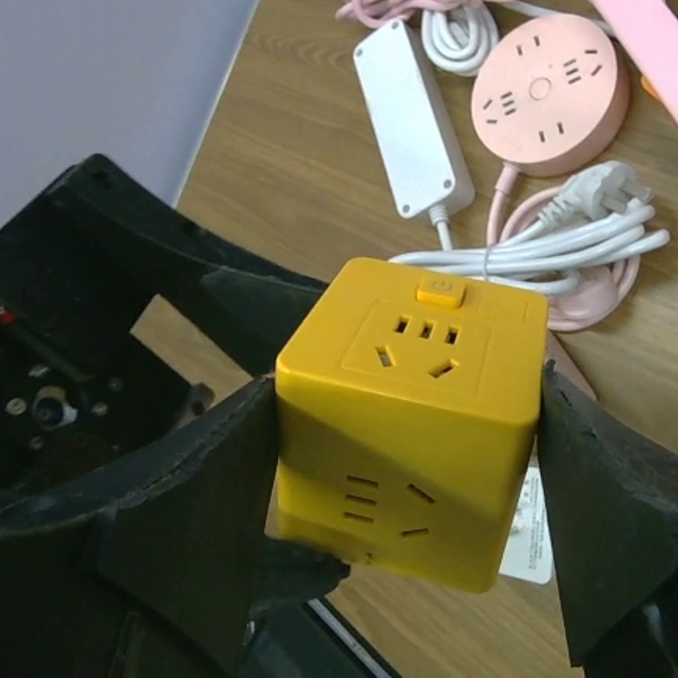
Planning a pinch grasp on the yellow cube socket: how wide is it? Use a full sentence. The real width of the yellow cube socket is roughly 57 mm.
